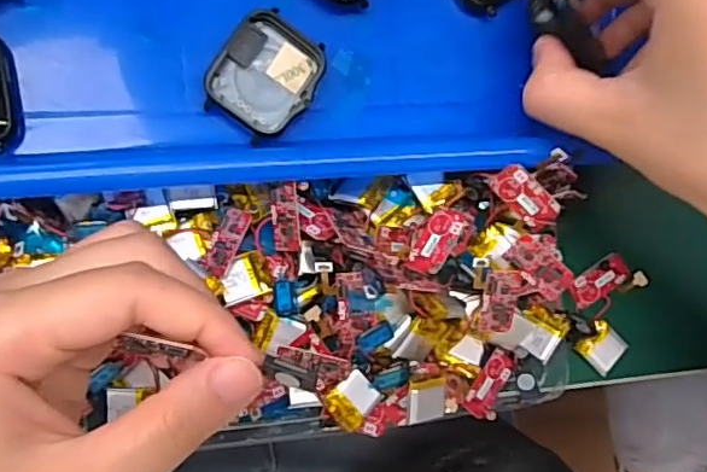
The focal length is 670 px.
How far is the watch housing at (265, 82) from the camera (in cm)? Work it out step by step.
Opposite edges: (297, 30), (235, 121)
True span ≈ 4.3 cm
Apparent span = √((297 - 235)² + (121 - 30)²) = 110 px
Distance from the camera = focal length × true span / apparent span = 670 × 4.3 / 110 = 26.2 cm
